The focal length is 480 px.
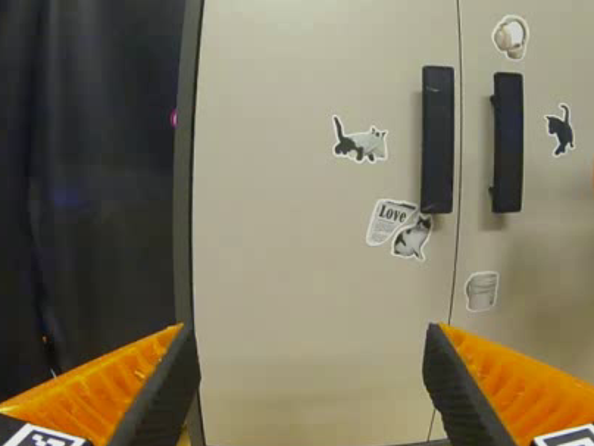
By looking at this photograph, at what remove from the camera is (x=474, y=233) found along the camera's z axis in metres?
0.441

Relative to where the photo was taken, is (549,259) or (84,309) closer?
(549,259)

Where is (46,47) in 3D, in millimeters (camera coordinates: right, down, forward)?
(-495, -357, 760)

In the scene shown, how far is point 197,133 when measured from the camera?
40.2 centimetres

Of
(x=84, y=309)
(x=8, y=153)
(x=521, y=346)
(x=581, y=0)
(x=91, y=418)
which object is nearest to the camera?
(x=91, y=418)

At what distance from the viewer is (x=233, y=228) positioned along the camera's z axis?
0.425m

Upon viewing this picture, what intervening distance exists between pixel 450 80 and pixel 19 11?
76.4cm

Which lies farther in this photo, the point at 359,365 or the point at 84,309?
the point at 84,309

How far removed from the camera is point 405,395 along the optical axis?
19.27 inches

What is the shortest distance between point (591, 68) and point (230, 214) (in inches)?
16.30

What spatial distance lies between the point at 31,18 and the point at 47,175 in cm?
34.6

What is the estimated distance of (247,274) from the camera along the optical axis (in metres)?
0.437

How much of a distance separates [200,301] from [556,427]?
385mm

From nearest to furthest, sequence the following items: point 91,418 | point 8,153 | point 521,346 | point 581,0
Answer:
point 91,418, point 581,0, point 521,346, point 8,153

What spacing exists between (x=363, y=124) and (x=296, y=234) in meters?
0.129

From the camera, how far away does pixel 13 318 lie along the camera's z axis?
2.514 feet

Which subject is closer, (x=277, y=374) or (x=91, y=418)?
(x=91, y=418)

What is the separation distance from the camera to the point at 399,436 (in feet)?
1.672

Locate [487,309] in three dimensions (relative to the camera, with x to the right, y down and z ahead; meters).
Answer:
(0.197, 0.113, 0.466)

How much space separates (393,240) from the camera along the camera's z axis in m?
0.438

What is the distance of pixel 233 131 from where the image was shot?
40.4 cm

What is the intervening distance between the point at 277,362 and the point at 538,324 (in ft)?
0.951

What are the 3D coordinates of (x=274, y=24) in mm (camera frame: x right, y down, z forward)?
(-22, -201, 386)
